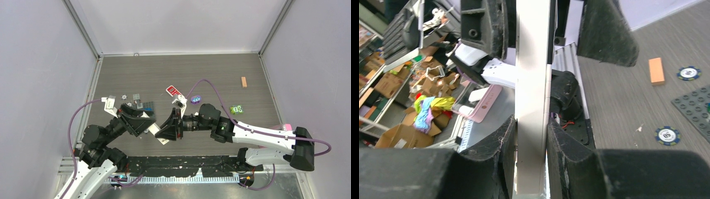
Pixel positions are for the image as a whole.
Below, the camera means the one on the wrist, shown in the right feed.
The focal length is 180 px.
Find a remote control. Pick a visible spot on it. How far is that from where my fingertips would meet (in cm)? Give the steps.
Where the fingertips would meet: at (531, 120), depth ≈ 14.9 cm
Remote control: at (533, 74), depth ≈ 11.5 cm
Ahead = object depth − fingertip depth = 11.5 − 14.9 = -3.4 cm
Right of the fingertips ≈ 0.1 cm
Down from the fingertips ≈ -3.3 cm
Distance = √(ahead² + right² + down²) = √((-3.4)² + 0.1² + (-3.3)²) = 4.7 cm
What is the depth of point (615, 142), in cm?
39.4
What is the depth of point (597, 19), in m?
0.138
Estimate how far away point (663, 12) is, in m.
0.564
